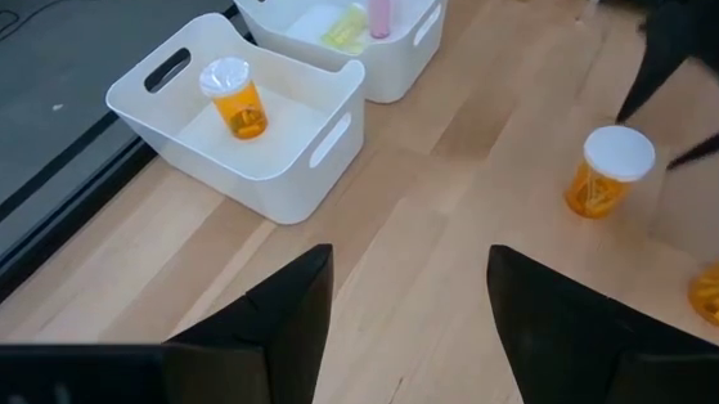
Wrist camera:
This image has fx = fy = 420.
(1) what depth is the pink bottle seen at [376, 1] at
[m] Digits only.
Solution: 0.442
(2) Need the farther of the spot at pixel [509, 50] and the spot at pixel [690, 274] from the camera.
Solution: spot at pixel [509, 50]
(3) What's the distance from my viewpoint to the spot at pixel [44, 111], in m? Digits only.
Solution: 1.899
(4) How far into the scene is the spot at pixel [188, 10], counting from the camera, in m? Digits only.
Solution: 2.221
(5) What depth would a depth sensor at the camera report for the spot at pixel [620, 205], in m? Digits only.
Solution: 0.340
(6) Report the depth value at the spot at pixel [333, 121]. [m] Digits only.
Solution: 0.323
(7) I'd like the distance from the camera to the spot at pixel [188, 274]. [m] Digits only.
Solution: 0.349
